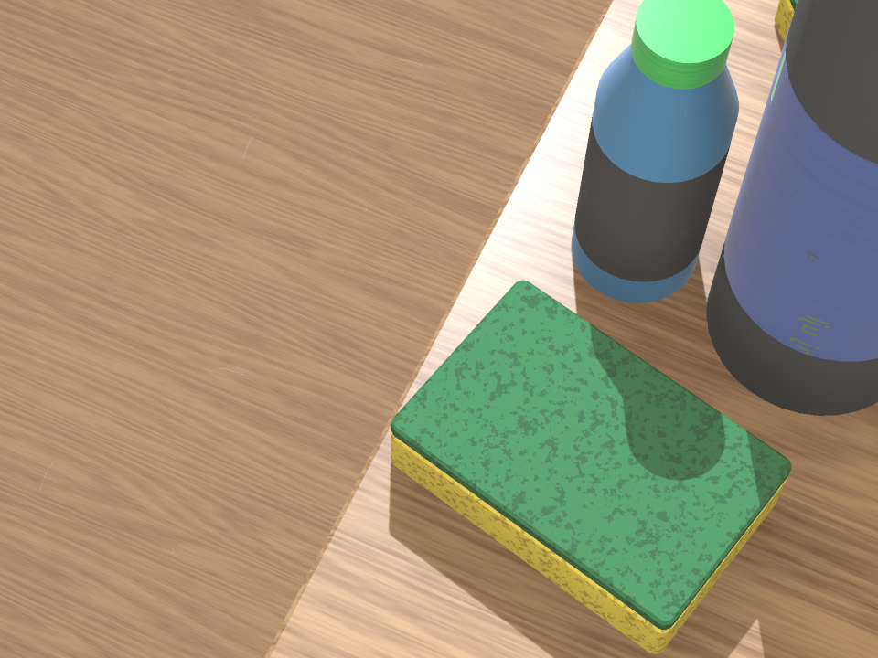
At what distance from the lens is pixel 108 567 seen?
1.60 m

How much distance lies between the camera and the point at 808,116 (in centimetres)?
53.9

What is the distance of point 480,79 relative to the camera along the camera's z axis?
6.110 feet

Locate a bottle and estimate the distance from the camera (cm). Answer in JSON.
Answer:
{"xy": [656, 152], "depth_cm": 60.1}

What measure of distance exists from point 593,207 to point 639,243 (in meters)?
0.02

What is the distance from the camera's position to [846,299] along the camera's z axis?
1.945 ft

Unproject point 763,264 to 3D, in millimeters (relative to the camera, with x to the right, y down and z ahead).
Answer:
(103, -20, 607)

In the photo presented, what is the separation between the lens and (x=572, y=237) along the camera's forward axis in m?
0.69

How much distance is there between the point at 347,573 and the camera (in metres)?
0.63

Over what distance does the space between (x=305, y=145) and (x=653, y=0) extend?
1.25 metres

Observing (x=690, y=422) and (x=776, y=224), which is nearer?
(x=776, y=224)

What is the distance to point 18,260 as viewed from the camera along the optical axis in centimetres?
174.7

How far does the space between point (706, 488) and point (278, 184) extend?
1.22 meters

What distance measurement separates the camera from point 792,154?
557 mm

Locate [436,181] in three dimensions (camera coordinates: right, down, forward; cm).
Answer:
(-0.2, -13.9, 180.3)

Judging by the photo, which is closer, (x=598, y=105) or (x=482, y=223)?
(x=598, y=105)

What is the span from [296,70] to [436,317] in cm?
30.6

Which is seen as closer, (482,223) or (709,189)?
(709,189)
